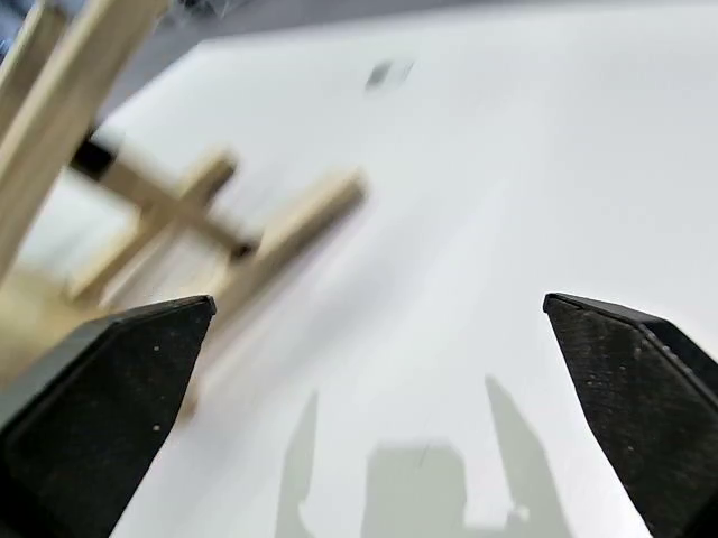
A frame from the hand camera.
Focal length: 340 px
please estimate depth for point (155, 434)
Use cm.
7.4 cm.

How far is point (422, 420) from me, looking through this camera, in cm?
17.8 cm.

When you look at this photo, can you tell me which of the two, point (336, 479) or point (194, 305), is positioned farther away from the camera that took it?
Point (336, 479).

